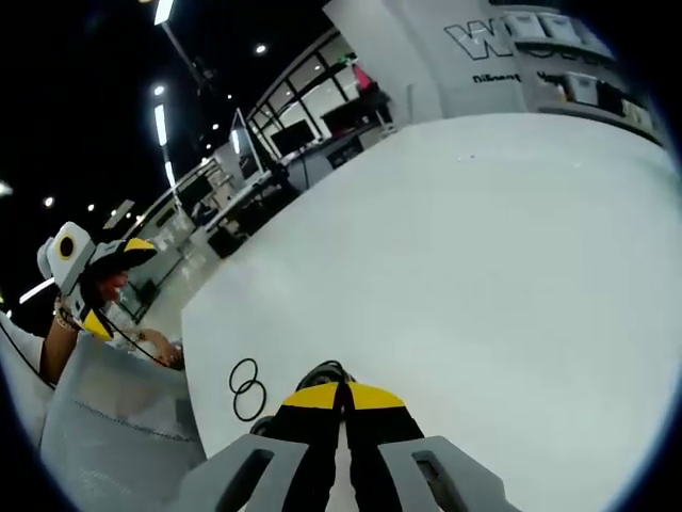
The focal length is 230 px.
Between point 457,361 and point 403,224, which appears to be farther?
point 403,224

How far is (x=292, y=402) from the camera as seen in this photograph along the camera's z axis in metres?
0.078

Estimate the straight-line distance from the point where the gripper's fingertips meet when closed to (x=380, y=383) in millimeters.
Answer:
30

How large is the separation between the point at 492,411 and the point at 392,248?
0.194 metres

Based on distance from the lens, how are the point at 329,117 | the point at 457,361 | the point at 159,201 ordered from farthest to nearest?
the point at 159,201, the point at 329,117, the point at 457,361

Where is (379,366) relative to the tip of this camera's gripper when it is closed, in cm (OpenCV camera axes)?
(2.2, 0.7, 2.6)

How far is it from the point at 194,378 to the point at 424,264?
1.070ft

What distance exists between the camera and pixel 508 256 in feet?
0.525

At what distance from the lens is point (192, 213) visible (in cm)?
312.8

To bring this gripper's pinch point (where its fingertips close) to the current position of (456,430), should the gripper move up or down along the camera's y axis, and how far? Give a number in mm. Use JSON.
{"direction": "down", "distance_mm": 29}

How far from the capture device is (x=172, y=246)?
398.6 centimetres

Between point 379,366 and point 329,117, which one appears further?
point 329,117

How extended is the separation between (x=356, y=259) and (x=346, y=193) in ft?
0.837

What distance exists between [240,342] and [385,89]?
100.07 inches

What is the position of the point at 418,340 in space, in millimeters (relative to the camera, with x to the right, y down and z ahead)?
(54, 50, 152)

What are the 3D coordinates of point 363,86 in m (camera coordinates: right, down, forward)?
(0.206, -1.900, 1.737)

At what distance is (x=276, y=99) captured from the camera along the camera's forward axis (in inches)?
131.77

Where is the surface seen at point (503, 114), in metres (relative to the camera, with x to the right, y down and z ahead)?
(0.626, -0.615, 0.549)

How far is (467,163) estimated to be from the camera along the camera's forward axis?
0.331 m

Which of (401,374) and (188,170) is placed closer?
(401,374)

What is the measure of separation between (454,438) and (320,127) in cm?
431.0

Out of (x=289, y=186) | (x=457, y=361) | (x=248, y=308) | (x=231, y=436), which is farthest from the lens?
(x=289, y=186)

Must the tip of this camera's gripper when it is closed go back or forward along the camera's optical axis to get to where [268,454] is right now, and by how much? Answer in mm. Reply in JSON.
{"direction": "back", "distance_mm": 80}

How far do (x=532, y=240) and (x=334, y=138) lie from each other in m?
2.385

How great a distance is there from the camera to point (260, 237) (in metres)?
0.537

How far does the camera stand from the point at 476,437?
0.083 m

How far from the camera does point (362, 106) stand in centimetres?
198.2
